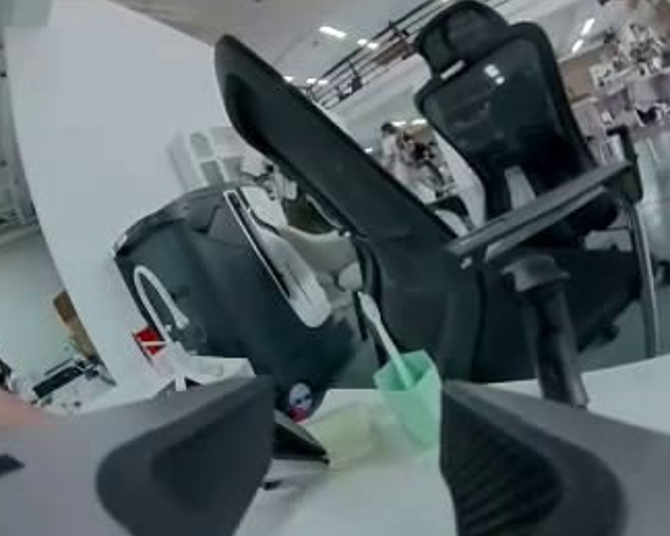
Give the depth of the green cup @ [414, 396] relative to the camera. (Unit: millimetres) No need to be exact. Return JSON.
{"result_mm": 292}
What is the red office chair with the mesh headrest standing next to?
The chair with the mesh headrest is black, not red.
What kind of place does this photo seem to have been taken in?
It looks like a large indoor workspace or lab with ceiling lights and office chairs.
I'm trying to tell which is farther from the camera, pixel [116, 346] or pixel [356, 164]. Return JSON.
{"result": "pixel [116, 346]"}
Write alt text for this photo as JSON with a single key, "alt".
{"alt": "Tilted view past two dark gripper fingers toward a small container on a white surface, with furniture behind it"}
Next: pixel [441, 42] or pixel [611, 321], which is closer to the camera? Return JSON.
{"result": "pixel [611, 321]"}
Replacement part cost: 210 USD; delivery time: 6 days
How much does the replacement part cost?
210 USD
